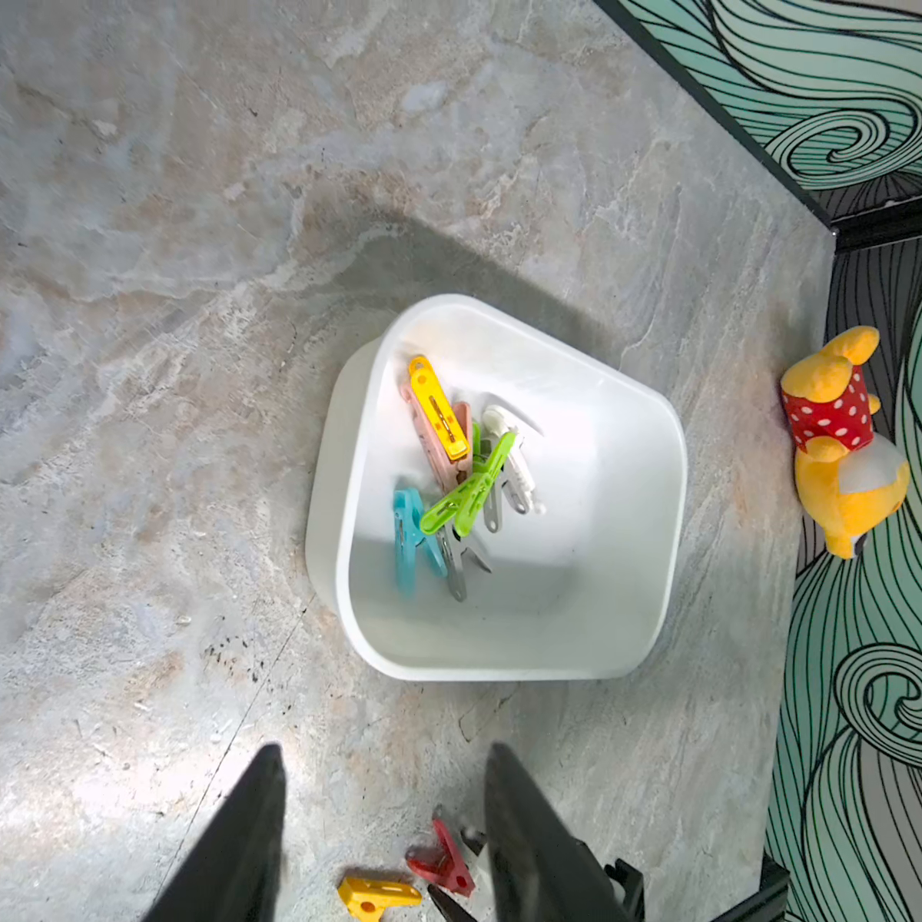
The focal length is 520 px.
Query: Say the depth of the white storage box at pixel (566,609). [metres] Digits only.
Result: 0.377
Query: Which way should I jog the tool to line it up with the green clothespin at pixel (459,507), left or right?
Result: right
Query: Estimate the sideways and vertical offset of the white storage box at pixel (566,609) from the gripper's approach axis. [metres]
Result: right 0.132, down 0.167
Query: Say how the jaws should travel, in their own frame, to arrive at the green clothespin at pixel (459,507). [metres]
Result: right 0.043, down 0.065, forward 0.196
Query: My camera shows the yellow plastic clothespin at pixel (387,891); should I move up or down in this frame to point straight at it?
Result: down
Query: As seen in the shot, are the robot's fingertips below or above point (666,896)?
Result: above
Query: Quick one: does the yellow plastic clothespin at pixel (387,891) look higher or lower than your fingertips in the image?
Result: lower
